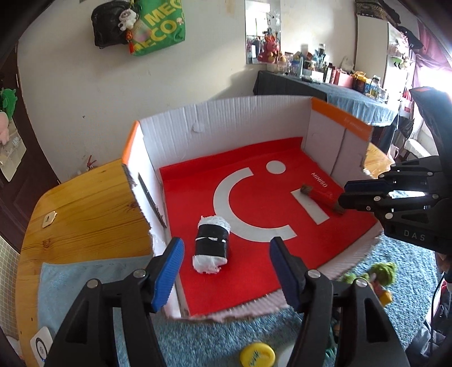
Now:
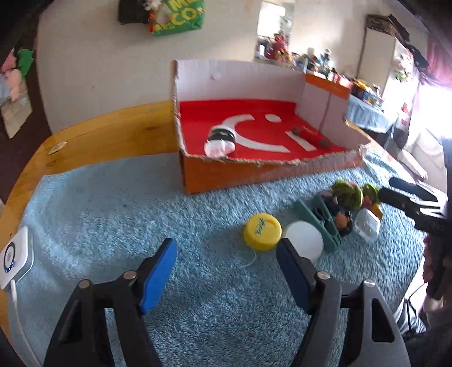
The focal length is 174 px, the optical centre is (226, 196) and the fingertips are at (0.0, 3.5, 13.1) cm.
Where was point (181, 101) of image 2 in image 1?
[161, 167]
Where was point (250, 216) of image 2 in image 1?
[246, 342]
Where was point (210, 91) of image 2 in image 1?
[194, 147]
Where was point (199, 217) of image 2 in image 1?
[198, 344]
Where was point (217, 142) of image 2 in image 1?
[205, 258]
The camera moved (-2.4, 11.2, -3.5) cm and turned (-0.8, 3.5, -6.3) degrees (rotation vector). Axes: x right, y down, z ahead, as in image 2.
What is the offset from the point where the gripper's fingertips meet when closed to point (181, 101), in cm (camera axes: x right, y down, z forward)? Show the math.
Same point in image 1: (161, 167)
Lens distortion: too large to triangulate
Depth by eye ≈ 26.8 cm
Right of the camera ≈ -8.0 cm
Down from the camera ≈ -16.8 cm
Offset = (right, down, depth) - fingertips = (-8.0, -16.8, 26.8) - (0.0, 3.5, 13.1) = (-8.0, -20.3, 13.7) cm
Between the fingers? no
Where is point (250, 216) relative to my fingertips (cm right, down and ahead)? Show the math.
Same point in image 1: (246, 342)
Lens distortion: too large to triangulate
Depth by eye ≈ 14.0 cm
Right of the camera = (x - centre x) * depth / focal length = (250 - 226) * 14.0 / 174 = 1.9 cm
Down from the camera = (y - centre y) * depth / focal length = (216 - 196) * 14.0 / 174 = 1.6 cm
Offset = (right, down, depth) - fingertips = (1.9, 1.6, 14.0) - (0.0, 3.5, 13.1) = (1.9, -1.9, 0.9) cm
Between the fingers? maybe
